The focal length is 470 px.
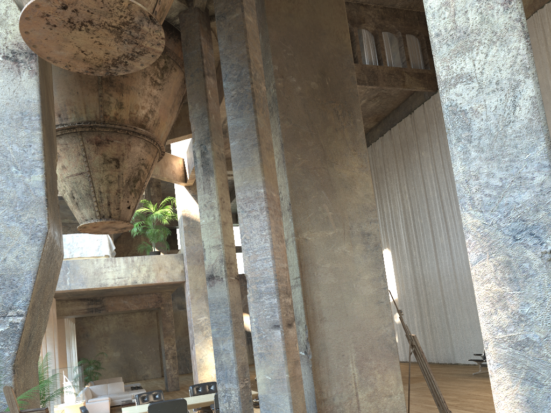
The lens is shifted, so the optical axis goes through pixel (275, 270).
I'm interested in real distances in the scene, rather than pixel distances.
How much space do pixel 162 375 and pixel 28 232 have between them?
24.2 meters

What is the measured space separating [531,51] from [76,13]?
2.34m

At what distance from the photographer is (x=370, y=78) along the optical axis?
14429 millimetres

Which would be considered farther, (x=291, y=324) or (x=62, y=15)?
(x=291, y=324)

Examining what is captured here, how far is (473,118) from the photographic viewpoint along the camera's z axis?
174cm

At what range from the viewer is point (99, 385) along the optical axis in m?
16.0

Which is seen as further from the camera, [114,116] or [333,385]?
[114,116]

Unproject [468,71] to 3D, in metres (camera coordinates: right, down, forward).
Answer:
(0.72, -0.74, 1.76)

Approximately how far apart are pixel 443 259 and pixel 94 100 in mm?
12025

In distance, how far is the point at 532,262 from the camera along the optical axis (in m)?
1.63

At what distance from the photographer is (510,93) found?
1.69 m

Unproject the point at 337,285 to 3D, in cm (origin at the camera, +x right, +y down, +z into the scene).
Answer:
(70, 17, 530)

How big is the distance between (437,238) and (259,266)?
41.2 ft

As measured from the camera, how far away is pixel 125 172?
22.8ft

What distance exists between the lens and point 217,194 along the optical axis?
617 centimetres

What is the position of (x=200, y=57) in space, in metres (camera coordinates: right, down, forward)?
(-1.01, -2.89, 6.41)

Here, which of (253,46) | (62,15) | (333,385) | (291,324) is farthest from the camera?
(333,385)

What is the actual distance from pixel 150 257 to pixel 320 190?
7394 mm

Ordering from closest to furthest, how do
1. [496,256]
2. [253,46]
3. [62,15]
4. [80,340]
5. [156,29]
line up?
1. [496,256]
2. [62,15]
3. [156,29]
4. [253,46]
5. [80,340]

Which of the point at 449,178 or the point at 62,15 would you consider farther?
the point at 449,178

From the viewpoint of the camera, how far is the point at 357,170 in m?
5.62

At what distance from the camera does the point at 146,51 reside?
306 cm

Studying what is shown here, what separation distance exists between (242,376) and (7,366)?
9.08 ft
